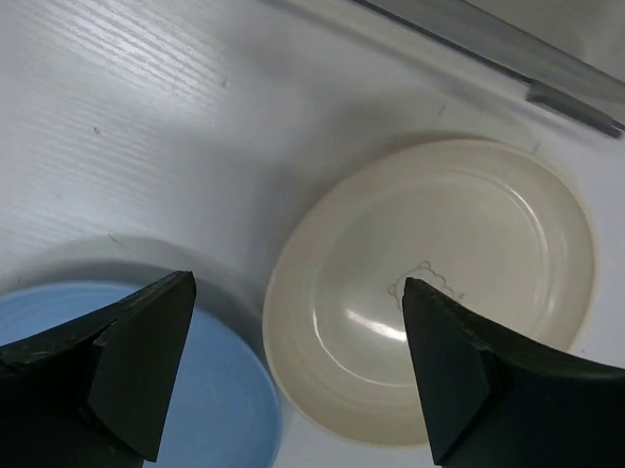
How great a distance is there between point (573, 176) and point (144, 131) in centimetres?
23.7

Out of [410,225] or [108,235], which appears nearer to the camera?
[108,235]

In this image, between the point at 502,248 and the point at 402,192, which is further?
the point at 502,248

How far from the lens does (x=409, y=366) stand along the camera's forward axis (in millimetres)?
276

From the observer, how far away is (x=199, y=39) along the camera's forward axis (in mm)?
189

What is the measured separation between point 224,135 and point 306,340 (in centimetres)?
13.0

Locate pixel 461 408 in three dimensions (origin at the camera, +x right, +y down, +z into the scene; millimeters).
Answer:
(32, 37, 88)

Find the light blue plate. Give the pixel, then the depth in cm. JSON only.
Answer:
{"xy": [201, 415], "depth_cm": 25.8}

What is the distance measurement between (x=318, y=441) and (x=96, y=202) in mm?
212

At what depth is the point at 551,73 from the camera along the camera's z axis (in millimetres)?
219

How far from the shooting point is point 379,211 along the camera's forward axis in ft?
0.763

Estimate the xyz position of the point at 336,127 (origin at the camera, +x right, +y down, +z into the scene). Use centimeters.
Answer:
(1.2, -5.4, 21.2)

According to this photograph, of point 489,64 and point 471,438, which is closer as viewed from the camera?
point 471,438

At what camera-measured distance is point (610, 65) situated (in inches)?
8.76

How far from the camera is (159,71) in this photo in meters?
0.191

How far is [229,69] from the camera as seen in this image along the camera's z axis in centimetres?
19.6

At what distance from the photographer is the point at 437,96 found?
21.4cm

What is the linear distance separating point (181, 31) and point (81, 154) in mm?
75
